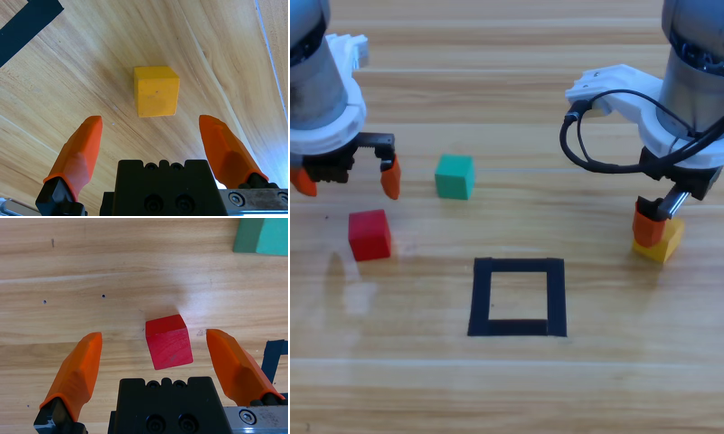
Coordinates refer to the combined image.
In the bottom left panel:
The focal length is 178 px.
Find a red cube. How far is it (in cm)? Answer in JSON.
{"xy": [169, 341], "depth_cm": 16.7}
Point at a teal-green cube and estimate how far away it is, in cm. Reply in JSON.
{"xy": [263, 236], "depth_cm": 13.2}
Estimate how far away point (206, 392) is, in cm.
7.4
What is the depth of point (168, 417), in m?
0.064
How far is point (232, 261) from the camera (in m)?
0.177
